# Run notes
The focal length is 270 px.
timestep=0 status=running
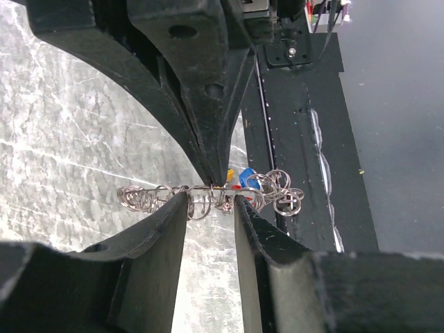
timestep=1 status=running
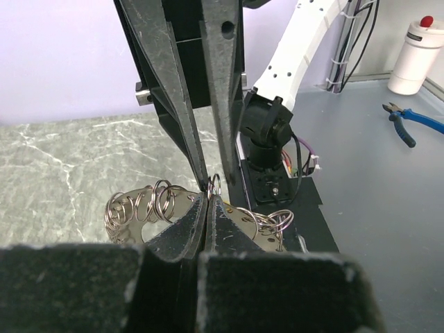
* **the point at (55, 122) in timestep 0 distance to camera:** 37.3 cm.
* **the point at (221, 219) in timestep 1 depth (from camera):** 10.5 cm.
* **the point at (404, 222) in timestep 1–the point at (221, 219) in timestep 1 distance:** 44.9 cm.
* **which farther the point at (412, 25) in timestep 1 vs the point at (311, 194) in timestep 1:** The point at (412, 25) in timestep 1.
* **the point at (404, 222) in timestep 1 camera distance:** 43.4 cm.
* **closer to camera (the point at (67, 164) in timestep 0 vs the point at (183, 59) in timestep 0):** The point at (183, 59) in timestep 0.
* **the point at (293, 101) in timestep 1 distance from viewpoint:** 43.3 cm.
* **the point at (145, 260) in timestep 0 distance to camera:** 7.4 cm.
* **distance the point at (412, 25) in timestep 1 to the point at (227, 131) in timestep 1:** 72.4 cm.
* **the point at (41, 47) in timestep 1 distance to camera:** 61.3 cm.
